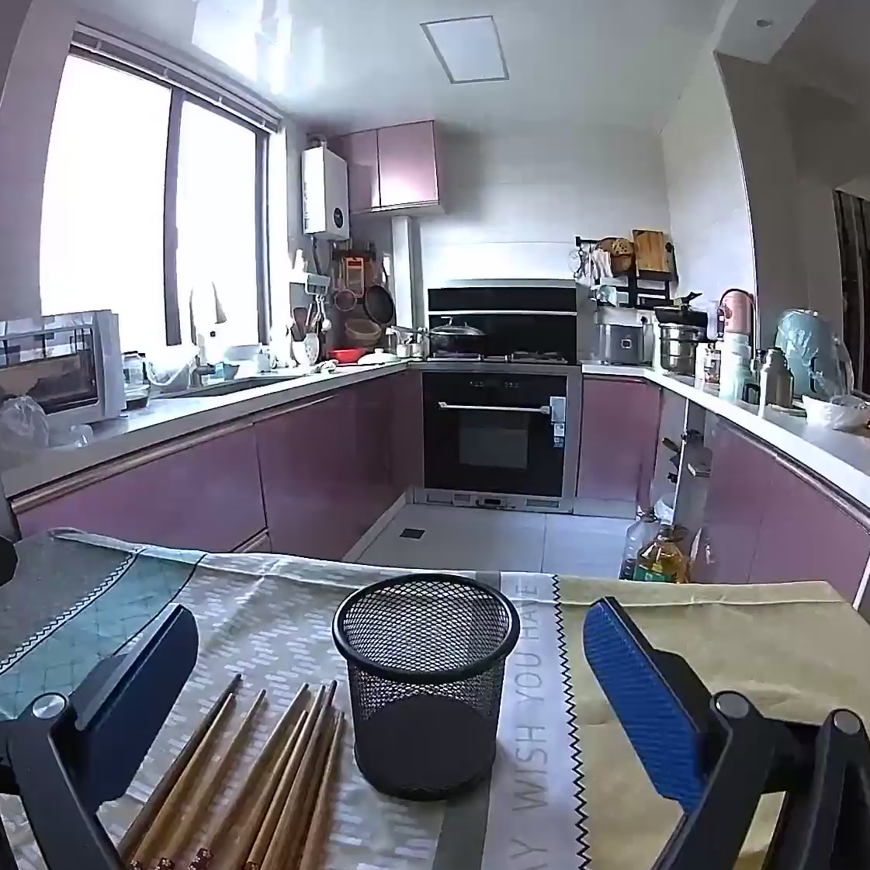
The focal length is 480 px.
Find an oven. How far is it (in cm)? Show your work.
Location: (499, 423)
Edges: (424, 431), (577, 439)
Apparent size = √((577 - 424)² + (439 - 431)²) = 153 px
Real size ≈ 79.9 cm
Depth = focal length · real size / apparent size = 480 · 79.9 / 153 = 250.7 cm
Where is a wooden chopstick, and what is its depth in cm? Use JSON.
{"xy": [210, 787], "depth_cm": 20.9}
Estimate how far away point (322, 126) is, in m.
2.255
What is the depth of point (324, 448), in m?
1.648
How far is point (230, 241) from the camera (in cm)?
204.1
